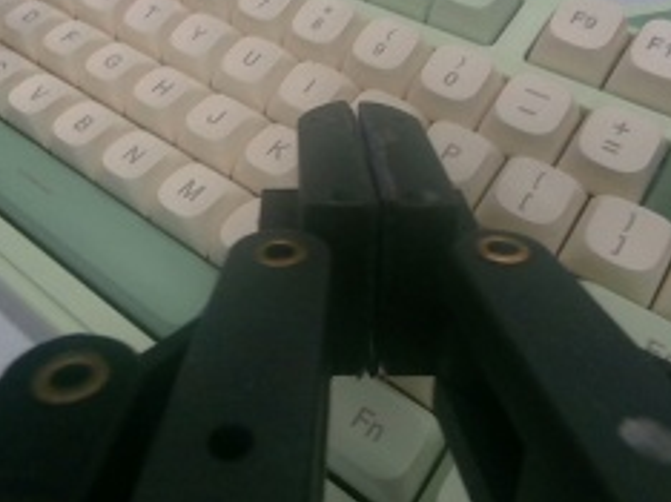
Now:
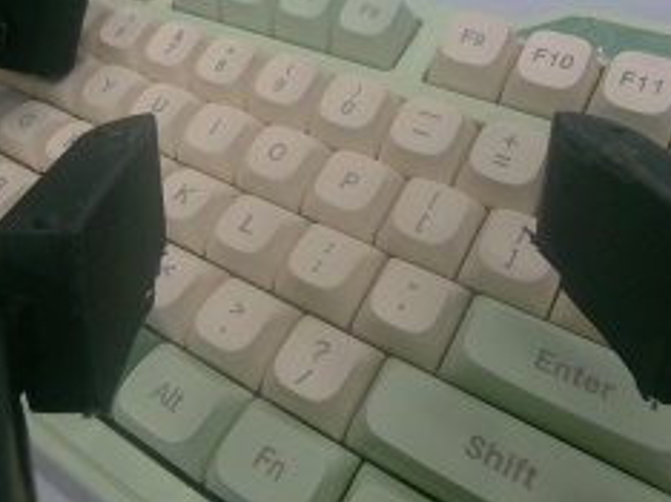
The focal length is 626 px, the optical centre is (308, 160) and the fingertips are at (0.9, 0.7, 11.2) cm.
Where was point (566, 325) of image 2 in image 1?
out of view
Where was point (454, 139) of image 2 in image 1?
[562, 120]
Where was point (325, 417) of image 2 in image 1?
[418, 385]
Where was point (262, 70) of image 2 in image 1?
[361, 33]
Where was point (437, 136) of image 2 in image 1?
[544, 116]
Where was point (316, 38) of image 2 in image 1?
[414, 6]
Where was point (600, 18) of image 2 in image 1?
out of view
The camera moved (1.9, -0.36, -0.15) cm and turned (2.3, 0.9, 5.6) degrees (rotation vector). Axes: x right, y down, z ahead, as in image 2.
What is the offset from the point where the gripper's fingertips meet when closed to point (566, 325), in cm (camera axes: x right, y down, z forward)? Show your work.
In image 1: out of view, so can't triangulate
Estimated depth: about 11.3 cm
Right of the camera = (x - centre x) * depth / focal length = (566 - 308) * 11.3 / 626 = 4.7 cm
Down from the camera = (y - centre y) * depth / focal length = (325 - 160) * 11.3 / 626 = 3.0 cm
Offset = (right, down, depth) - fingertips = (4.7, 3.0, 11.3) - (0.9, 0.7, 11.2) = (3.8, 2.3, 0.1) cm
If I closed now, would that point be between the fingertips? no
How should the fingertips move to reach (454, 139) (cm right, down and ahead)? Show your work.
In image 1: (562, 120)
Lens distortion: small
Without the rotation = (562, 120) rotated by (-2.3, -0.9, -5.6) degrees = (546, 121)
Shift in x = 546 - 454 = 92 px
Pixels from centre = 546 - 308 = 238 px
Depth = (focal length * move right - pixels from centre * move ahead) / shift = (626 * 1.9 - 238 * (-0.15)) / 92 = (1189.4 - (-35.7)) / 92 = 1225.1 / 92 = 13.3 cm
Right of the camera = (x - centre x) * depth / focal length = (454 - 308) * 13.3 / 626 = 3.1 cm
Down from the camera = (y - centre y) * depth / focal length = (139 - 160) * 13.3 / 626 = -0.4 cm
Offset = (right, down, depth) - fingertips = (3.1, -0.4, 13.3) - (0.9, 0.7, 11.2) = (2.2, -1.1, 2.1) cm
If I closed now, would that point be between the fingertips? no
